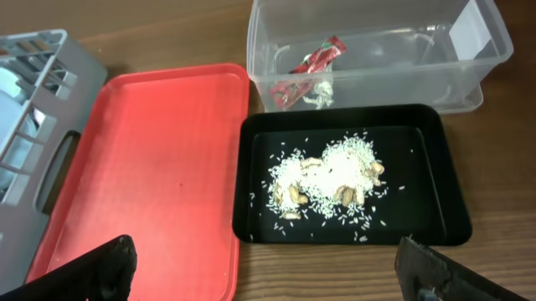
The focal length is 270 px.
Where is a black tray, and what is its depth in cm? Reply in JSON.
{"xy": [421, 210], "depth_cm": 34.2}
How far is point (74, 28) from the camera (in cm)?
65.9
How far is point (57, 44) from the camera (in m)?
0.508
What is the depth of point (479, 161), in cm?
36.0
